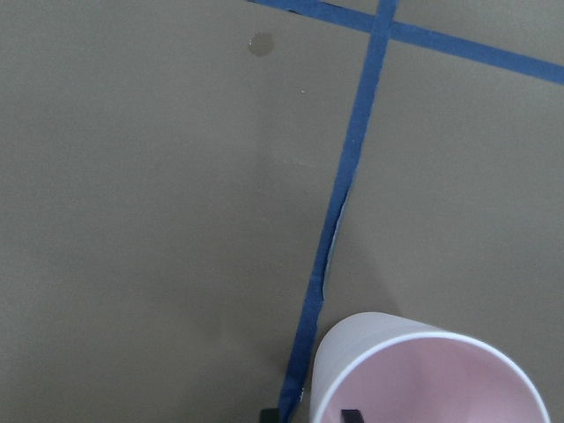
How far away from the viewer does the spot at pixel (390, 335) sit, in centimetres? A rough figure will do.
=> 17 centimeters
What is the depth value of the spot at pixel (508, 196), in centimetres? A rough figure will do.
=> 21 centimeters
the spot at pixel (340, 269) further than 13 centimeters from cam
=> yes
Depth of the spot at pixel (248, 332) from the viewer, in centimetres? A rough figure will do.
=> 21 centimeters
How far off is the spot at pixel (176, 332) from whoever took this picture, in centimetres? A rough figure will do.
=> 21 centimeters
